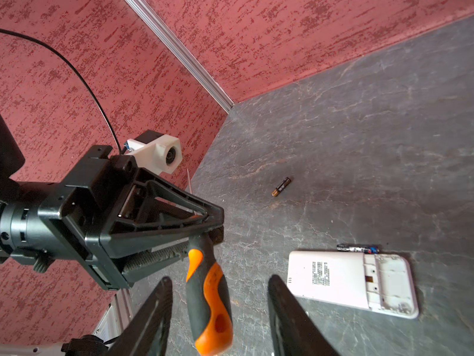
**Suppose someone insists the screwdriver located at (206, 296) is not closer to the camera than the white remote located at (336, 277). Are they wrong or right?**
wrong

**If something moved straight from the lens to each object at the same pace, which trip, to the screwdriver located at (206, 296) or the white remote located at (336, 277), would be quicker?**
the screwdriver

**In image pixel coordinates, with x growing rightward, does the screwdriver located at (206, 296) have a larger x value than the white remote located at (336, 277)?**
no

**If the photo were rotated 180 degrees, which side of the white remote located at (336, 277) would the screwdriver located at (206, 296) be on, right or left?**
right

